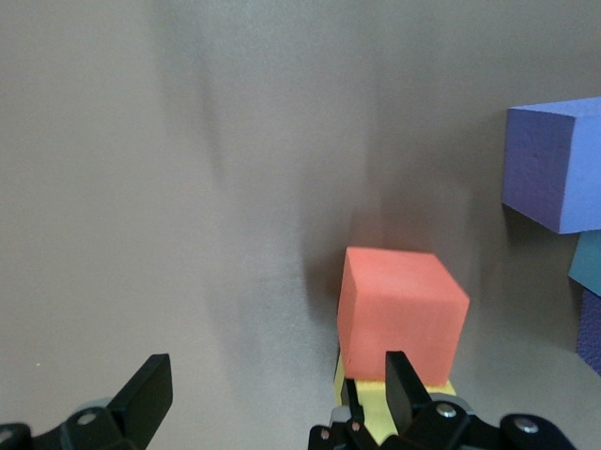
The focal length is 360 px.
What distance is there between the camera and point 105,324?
0.897 ft

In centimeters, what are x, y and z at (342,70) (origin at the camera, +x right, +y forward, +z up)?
(2.3, 21.1, 9.1)

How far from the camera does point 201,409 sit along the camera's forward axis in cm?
30.2

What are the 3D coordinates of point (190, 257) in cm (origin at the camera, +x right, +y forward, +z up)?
(-7.9, 25.4, -2.2)

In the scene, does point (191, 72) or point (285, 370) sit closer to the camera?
point (191, 72)

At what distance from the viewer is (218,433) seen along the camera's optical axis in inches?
12.22

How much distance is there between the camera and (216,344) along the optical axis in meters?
0.279

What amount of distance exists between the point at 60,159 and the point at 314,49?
0.174 metres

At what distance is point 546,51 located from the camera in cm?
20.6

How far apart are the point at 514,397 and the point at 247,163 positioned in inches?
11.26

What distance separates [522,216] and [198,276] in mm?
225

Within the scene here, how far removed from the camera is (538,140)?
189 millimetres

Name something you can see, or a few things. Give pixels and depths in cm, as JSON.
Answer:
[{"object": "orange block", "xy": [398, 314], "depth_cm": 18.4}]

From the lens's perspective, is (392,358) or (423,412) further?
(392,358)

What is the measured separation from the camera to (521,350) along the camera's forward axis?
0.921ft

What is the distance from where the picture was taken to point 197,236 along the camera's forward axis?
0.248 metres

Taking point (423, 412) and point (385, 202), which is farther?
point (385, 202)

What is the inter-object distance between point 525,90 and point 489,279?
127 millimetres
